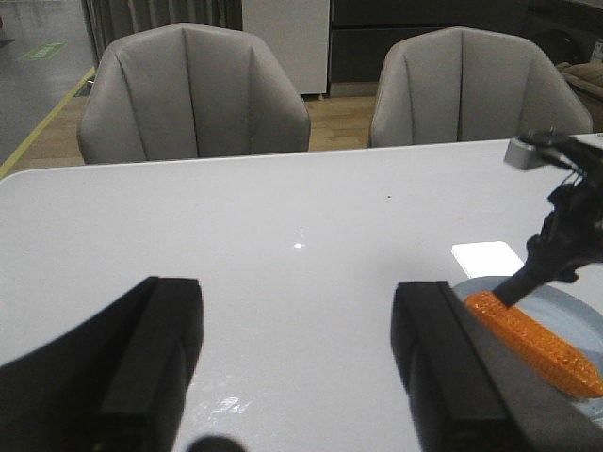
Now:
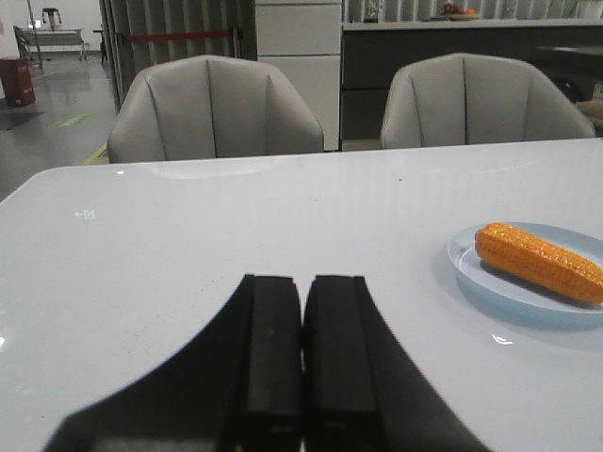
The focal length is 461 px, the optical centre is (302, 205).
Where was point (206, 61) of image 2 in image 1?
[183, 31]
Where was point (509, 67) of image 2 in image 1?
[510, 46]
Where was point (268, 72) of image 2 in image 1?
[250, 44]
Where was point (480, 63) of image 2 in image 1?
[479, 41]
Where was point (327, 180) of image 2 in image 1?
[312, 195]
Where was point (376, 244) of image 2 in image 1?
[361, 297]
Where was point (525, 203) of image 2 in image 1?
[516, 235]
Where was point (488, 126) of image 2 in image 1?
[483, 111]
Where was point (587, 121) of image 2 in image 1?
[584, 110]
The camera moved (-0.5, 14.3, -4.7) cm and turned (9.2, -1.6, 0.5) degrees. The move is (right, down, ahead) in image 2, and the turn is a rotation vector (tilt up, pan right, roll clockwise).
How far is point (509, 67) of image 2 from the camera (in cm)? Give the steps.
Match in image 1: (510, 46)
Lens distortion: small
Corrected for the turn = (510, 46) rotated by (-9.2, 1.6, -0.5) degrees = (516, 122)
Parallax in y = 122 - 67 = 55 px
Pixels from centre = 122 - 205 = -83 px
Depth = (focal length * move down - pixels from centre * move ahead) / parallax = (461 * 14.3 - (-83) * (-4.7)) / 55 = (6592.3 - 390.1) / 55 = 6202.2 / 55 = 112.8 cm
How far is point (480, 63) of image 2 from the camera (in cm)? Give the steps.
Match in image 1: (479, 41)
Lens distortion: small
Corrected for the turn = (479, 41) rotated by (-9.2, 1.6, -0.5) degrees = (485, 118)
Parallax in y = 118 - 63 = 55 px
Pixels from centre = 118 - 205 = -87 px
Depth = (focal length * move down - pixels from centre * move ahead) / parallax = (461 * 14.3 - (-87) * (-4.7)) / 55 = (6592.3 - 408.9) / 55 = 6183.4 / 55 = 112.4 cm
